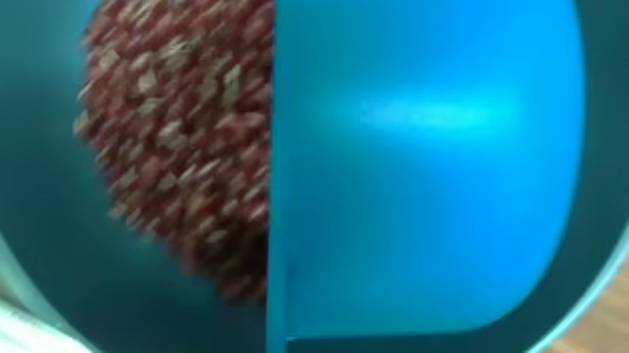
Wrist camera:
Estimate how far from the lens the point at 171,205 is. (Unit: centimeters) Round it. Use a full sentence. Measured from the camera, the point at 171,205 is 19 centimeters away.
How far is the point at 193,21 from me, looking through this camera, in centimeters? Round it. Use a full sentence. The distance between the lens and the point at 193,21 is 19 centimeters.
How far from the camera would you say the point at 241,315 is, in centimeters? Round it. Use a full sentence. The point at 241,315 appears at a camera distance of 18 centimeters.
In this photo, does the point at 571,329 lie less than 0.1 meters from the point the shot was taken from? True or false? false
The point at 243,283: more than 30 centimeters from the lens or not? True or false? false
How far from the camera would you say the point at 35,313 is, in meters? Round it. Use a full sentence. From the lens, the point at 35,313 is about 0.24 meters away.
